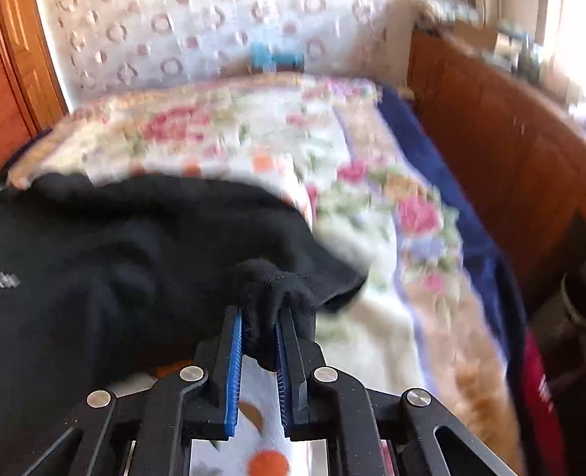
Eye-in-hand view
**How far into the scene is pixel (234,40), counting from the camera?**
1.47 metres

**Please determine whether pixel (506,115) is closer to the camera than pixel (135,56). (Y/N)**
Y

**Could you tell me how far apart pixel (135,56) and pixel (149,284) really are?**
1.87 metres

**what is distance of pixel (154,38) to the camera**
1.36 metres

